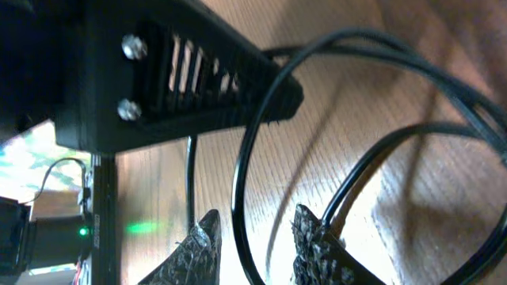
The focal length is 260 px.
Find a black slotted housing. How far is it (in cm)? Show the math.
Location: (200, 81)
Endpoints: (67, 76), (275, 76)
Size in the image = 275 − 67 = 208 px
Real size ≈ 6.7 cm
Depth = focal length × real size / size in the image = 260 × 6.7 / 208 = 8.4 cm
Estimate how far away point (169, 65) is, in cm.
8.5
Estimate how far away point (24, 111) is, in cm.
7.5
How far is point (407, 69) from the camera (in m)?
0.112
